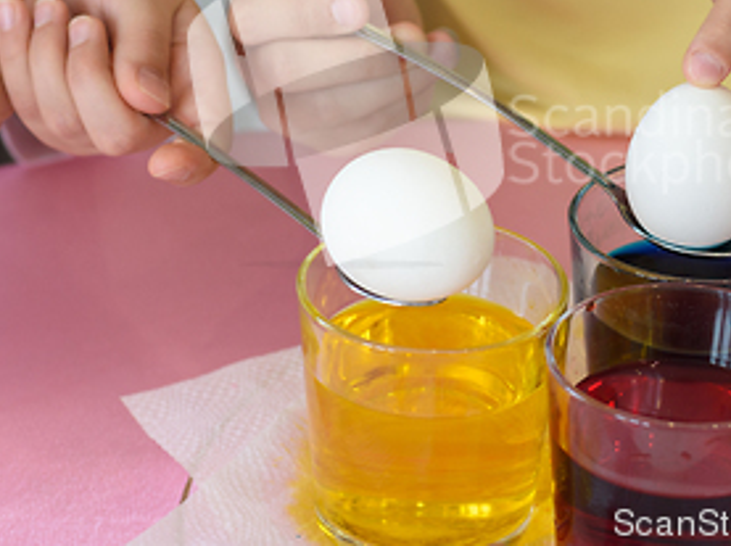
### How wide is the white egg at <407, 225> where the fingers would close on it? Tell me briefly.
My estimate is 45 mm.

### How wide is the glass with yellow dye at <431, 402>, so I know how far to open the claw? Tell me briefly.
Roughly 77 mm.

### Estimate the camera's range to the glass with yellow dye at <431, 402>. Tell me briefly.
Depth: 469 mm.

